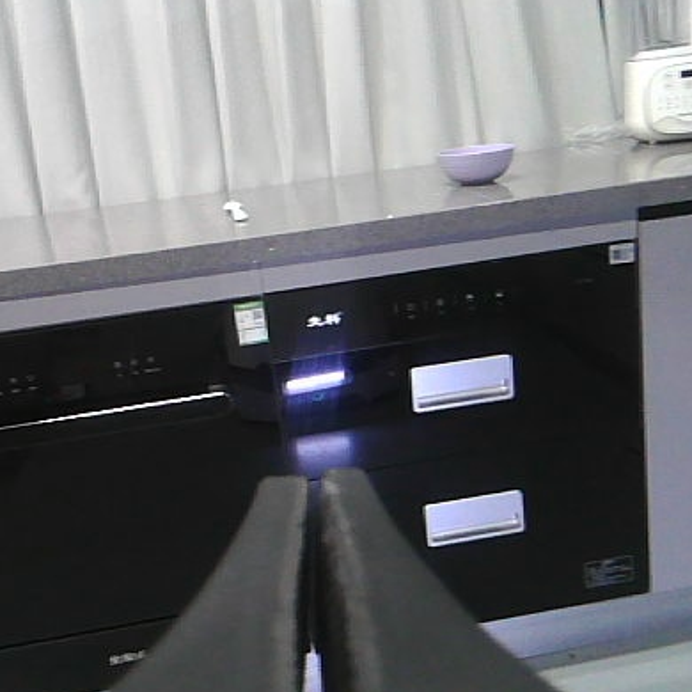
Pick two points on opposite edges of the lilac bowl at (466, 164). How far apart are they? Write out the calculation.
Real span ≈ 11.8 cm
Edges: (439, 164), (510, 164)
Span in the image = 510 − 439 = 71 px
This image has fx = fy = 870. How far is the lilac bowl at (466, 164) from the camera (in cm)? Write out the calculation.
Distance from the camera = focal length × real span / span in the image = 870 × 11.8 / 71 = 144.6 cm
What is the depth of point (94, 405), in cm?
131.2
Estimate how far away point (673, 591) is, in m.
1.530
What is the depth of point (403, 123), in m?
1.919
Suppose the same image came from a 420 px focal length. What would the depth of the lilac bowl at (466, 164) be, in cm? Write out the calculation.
Distance from the camera = focal length × real span / span in the image = 420 × 11.8 / 71 = 69.8 cm
